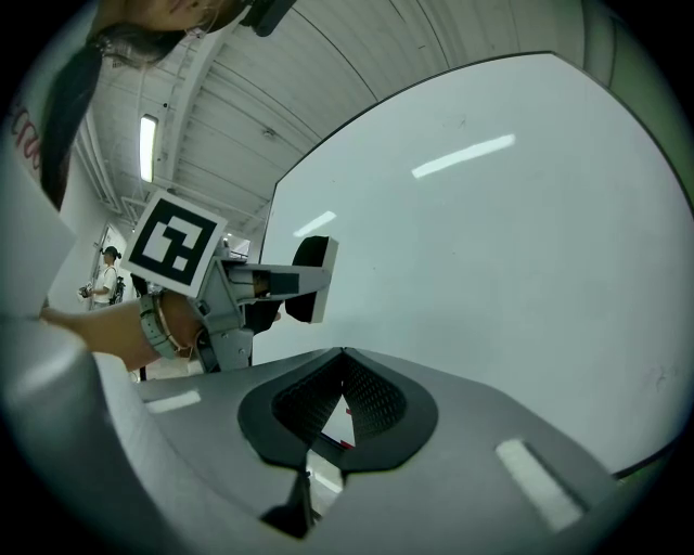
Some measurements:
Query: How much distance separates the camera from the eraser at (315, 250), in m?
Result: 0.204 m
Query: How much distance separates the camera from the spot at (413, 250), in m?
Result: 0.223 m
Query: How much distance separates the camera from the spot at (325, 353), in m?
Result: 0.094 m
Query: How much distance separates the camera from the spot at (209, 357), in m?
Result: 0.110 m
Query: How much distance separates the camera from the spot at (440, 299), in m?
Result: 0.190 m
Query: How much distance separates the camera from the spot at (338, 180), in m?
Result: 0.353 m
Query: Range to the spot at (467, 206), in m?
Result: 0.181 m
